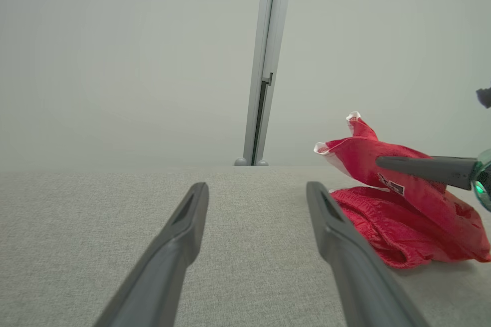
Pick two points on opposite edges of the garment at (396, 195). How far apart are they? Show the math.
Actual span ≈ 17.7 cm
Endpoints: (348, 137), (451, 261)
Apparent span = √((451 - 348)² + (261 - 137)²) = 161 px
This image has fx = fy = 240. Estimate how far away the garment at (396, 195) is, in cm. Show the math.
Distance = focal length × actual span / apparent span = 240 × 17.7 / 161 = 26.4 cm
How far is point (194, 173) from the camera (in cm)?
39.3
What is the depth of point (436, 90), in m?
0.799
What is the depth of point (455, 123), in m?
0.880
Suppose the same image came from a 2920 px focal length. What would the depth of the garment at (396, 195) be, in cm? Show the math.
Distance = focal length × actual span / apparent span = 2920 × 17.7 / 161 = 321.0 cm
